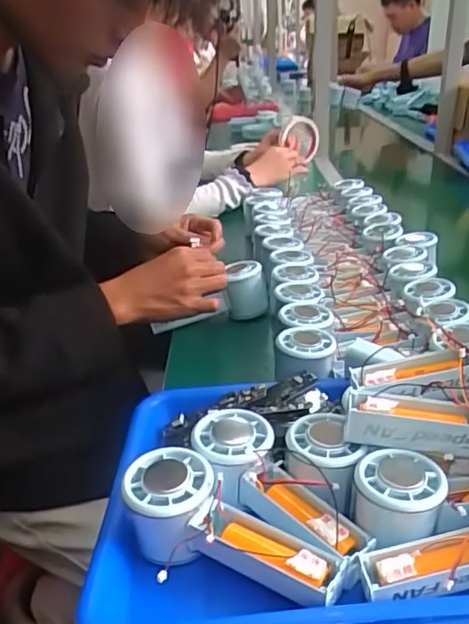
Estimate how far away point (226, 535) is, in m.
0.343
